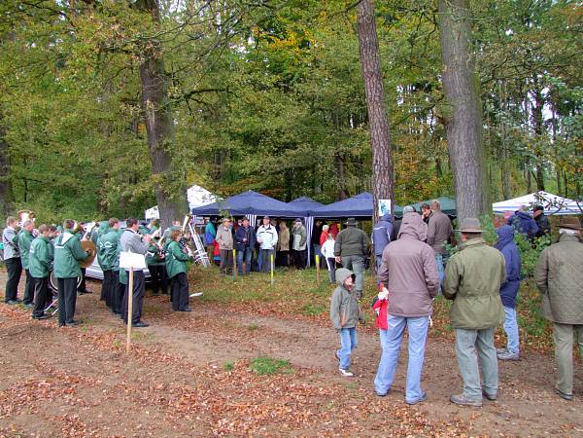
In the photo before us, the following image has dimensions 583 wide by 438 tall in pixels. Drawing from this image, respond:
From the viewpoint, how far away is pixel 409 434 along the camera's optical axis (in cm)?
430

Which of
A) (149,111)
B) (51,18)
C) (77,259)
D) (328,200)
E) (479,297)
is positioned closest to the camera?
(479,297)

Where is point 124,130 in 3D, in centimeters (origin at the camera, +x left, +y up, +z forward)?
(594, 314, 1759)

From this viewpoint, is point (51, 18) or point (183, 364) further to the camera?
point (51, 18)

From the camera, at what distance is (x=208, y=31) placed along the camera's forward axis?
884cm

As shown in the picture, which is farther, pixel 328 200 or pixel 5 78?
pixel 328 200

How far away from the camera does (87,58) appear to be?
35.0 ft

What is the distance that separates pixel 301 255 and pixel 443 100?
7.88 m

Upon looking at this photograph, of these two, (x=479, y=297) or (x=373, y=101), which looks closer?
(x=479, y=297)

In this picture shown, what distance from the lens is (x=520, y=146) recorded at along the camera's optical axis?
7.41 m

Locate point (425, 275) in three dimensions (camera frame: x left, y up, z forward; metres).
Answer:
(-1.32, -0.56, 4.87)

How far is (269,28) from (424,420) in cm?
2462

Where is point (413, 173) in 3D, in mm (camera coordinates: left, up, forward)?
(-5444, 2017, 22031)

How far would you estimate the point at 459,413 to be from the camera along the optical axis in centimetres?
468

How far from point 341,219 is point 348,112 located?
622 centimetres

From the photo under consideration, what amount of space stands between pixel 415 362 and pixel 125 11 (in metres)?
9.95

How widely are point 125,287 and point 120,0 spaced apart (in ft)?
22.5

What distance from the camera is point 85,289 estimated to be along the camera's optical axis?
1235 centimetres

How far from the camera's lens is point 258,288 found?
40.6 feet

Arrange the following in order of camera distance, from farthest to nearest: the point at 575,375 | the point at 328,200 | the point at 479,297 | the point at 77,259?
the point at 328,200 > the point at 77,259 > the point at 575,375 > the point at 479,297

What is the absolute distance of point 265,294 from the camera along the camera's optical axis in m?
11.5

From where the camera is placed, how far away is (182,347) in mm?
7266

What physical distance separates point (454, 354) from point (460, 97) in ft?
16.4
